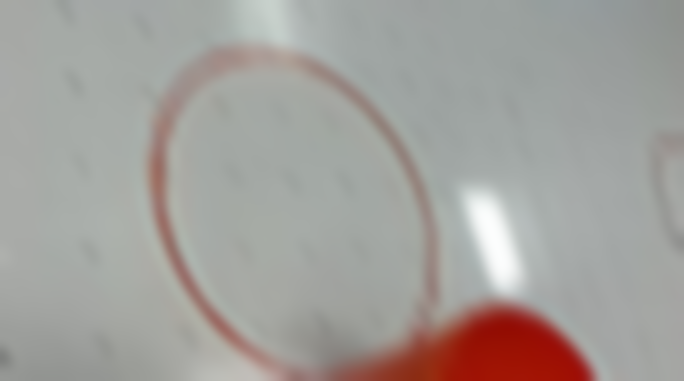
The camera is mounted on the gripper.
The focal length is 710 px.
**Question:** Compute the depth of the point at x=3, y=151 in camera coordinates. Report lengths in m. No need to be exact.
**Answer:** 0.18m

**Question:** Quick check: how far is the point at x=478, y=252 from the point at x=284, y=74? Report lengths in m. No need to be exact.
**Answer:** 0.11m

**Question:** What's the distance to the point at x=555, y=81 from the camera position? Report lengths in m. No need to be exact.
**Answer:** 0.40m

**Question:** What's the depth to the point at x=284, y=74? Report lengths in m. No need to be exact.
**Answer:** 0.26m

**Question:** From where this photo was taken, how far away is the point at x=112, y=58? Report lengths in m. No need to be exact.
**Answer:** 0.22m

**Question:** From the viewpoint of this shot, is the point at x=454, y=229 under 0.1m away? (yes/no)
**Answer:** no

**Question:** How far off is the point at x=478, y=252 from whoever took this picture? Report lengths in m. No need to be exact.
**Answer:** 0.30m

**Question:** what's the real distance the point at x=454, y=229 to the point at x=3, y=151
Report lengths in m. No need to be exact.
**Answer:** 0.18m

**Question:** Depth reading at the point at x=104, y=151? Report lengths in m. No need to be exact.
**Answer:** 0.20m

